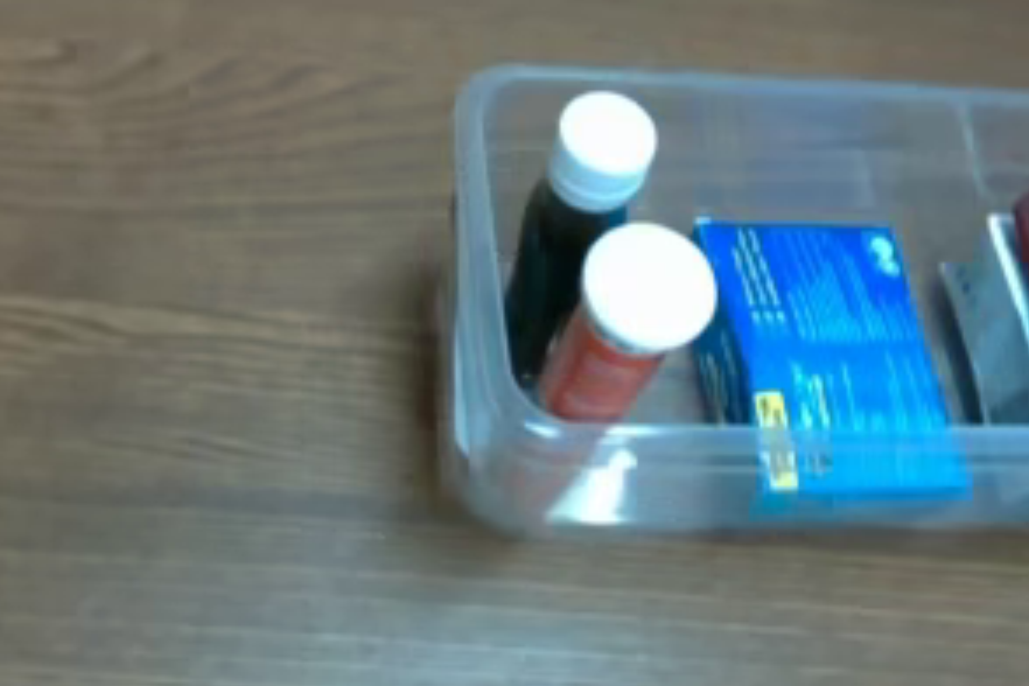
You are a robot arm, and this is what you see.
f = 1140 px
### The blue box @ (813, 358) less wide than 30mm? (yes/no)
No.

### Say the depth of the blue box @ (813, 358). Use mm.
I'd say 402mm.

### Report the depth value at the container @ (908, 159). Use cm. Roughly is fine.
Maybe 41cm.

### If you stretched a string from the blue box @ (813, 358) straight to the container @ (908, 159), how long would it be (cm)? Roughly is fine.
Best guess: 8cm.

